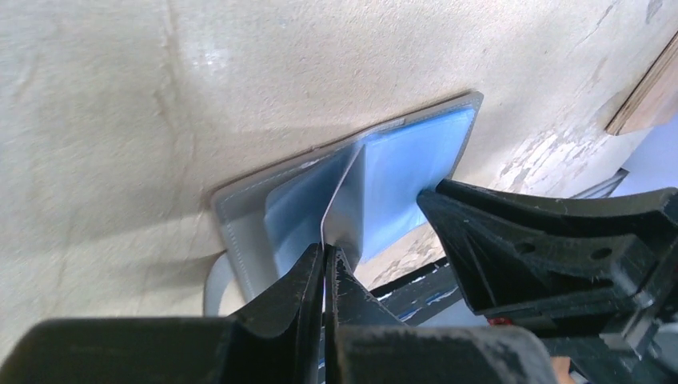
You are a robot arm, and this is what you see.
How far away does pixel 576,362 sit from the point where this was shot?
About 0.154 m from the camera.
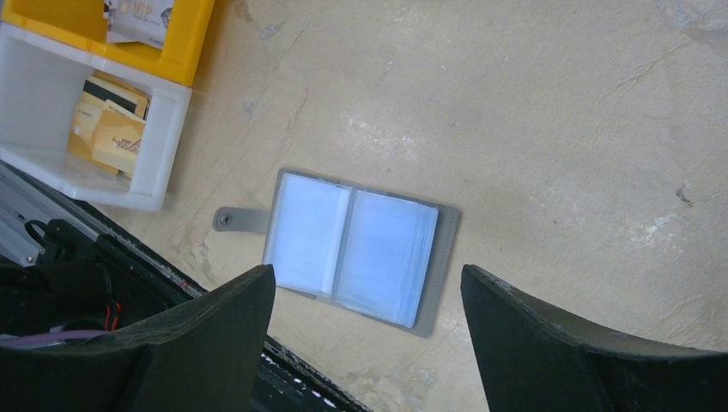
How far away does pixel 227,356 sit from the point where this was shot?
About 0.099 m from the camera.
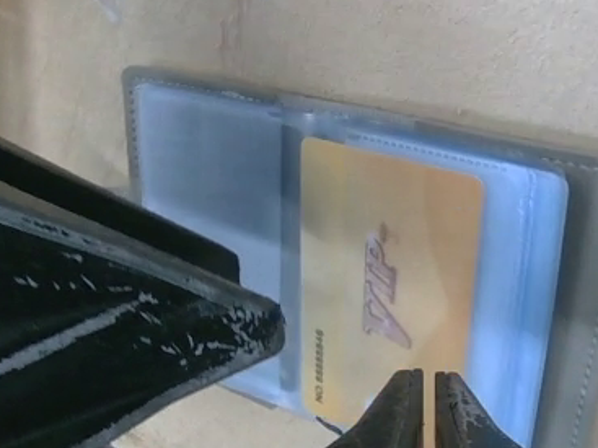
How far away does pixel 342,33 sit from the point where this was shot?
About 0.190 m from the camera.
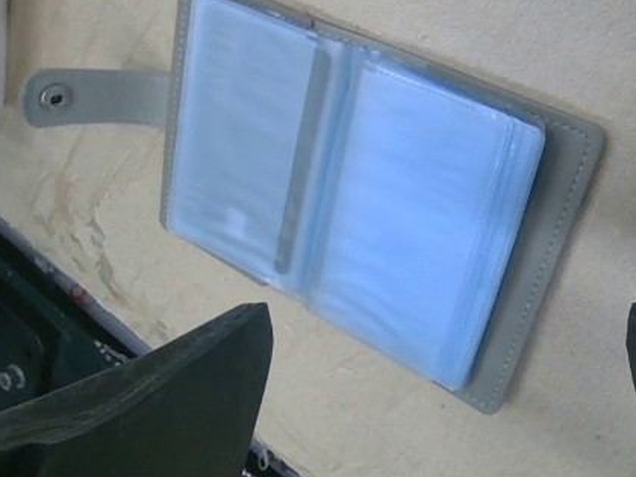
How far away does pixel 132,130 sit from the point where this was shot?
About 0.293 m from the camera.
